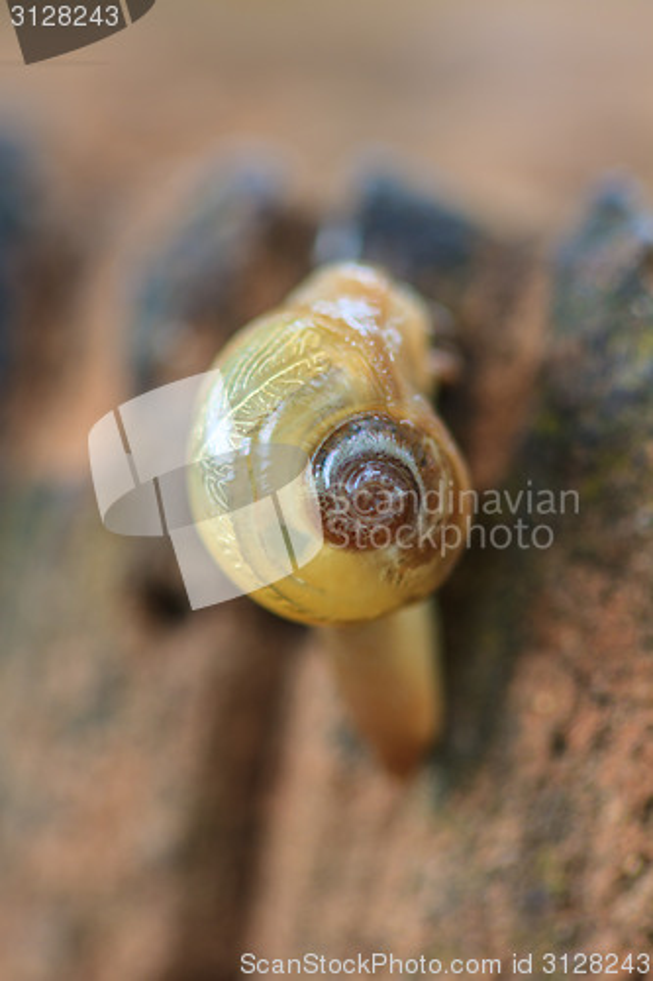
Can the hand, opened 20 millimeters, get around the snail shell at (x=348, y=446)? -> yes
